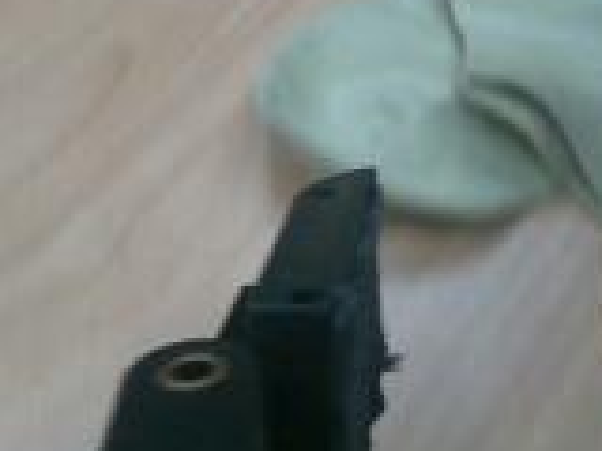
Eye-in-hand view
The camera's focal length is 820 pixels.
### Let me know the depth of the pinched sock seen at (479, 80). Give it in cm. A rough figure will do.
The camera is 20 centimetres from the pinched sock seen at (479, 80).

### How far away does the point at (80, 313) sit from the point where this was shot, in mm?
The camera is 186 millimetres from the point at (80, 313).

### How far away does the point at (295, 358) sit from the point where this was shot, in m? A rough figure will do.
Its depth is about 0.08 metres.

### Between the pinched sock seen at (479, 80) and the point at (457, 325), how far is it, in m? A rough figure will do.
Close to 0.06 metres.

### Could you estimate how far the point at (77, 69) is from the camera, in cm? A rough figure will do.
Depth: 23 centimetres.

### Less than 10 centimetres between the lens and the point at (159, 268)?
Nope

